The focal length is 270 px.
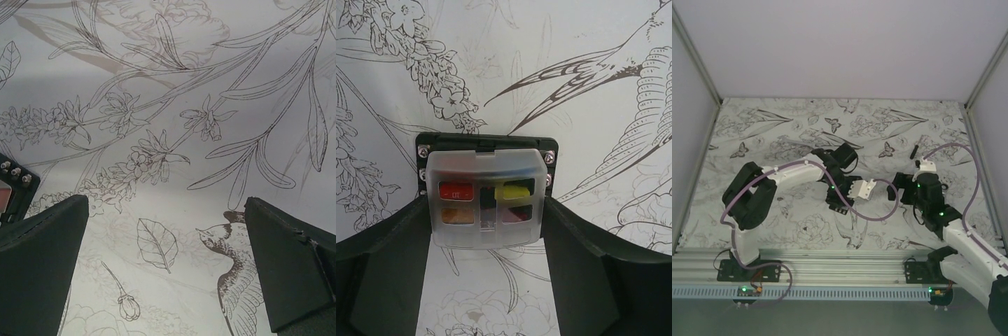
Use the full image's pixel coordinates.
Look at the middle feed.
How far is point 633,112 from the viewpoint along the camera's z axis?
0.537 ft

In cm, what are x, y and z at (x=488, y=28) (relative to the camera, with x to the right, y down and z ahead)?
(-0.8, -7.4, 14.4)

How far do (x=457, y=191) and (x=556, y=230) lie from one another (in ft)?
0.165

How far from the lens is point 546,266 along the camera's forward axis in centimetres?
20.6

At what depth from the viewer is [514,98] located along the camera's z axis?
0.158m

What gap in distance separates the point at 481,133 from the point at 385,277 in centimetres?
10.3

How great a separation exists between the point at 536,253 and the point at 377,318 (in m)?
0.140

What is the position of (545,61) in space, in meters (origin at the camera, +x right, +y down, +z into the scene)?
(0.022, -0.059, 0.151)

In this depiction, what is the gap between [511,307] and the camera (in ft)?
0.727

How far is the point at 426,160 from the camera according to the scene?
164 millimetres

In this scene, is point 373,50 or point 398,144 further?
point 398,144

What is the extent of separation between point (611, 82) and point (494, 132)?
0.072 m

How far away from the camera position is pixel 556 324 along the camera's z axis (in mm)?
230

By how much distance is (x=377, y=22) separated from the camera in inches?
5.54

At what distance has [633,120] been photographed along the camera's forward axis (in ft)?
0.543

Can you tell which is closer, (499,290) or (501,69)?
(501,69)

